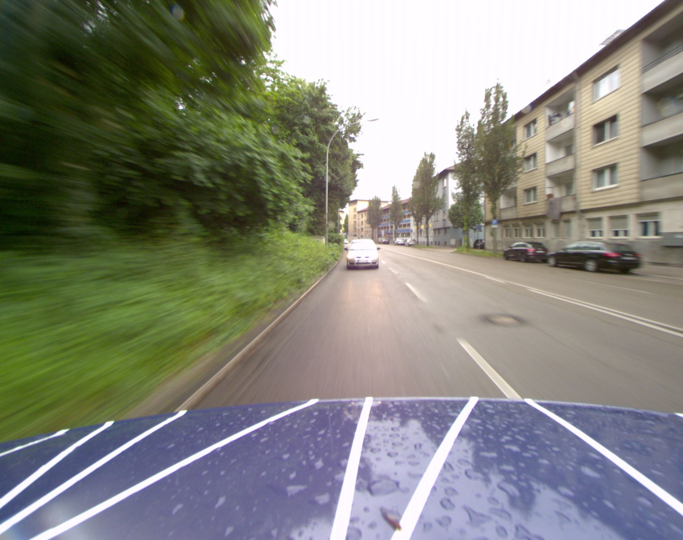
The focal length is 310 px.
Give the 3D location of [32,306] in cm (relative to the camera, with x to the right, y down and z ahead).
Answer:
(-321, 36, 364)

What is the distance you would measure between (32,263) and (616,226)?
81.8 ft

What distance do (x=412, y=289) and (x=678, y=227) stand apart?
1460 centimetres

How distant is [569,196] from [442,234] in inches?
1202

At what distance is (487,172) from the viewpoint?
23.7 meters

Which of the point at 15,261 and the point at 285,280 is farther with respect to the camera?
the point at 285,280

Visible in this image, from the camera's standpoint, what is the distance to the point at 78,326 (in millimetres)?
3352

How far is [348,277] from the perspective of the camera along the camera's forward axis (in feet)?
45.1

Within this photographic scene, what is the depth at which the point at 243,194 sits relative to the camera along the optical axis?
8.35 m

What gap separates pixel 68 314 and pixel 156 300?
3.39 feet

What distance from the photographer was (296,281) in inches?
362

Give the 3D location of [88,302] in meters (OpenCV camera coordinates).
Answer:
(-2.97, 0.36, 4.05)

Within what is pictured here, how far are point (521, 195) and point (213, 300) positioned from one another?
2969 cm

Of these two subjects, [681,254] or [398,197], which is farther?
[398,197]

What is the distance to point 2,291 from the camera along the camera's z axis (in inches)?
145

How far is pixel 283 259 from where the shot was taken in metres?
10.0

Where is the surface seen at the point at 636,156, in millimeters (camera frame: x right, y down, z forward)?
(16363, -6244, 15250)

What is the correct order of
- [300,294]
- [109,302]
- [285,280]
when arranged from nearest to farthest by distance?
[109,302] < [285,280] < [300,294]

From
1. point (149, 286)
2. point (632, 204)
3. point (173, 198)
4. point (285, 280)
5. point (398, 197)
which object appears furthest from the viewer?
point (398, 197)

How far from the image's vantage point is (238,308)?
5.27 m

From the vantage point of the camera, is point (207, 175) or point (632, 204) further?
point (632, 204)

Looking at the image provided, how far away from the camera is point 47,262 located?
4931 mm

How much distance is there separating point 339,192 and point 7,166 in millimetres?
32762
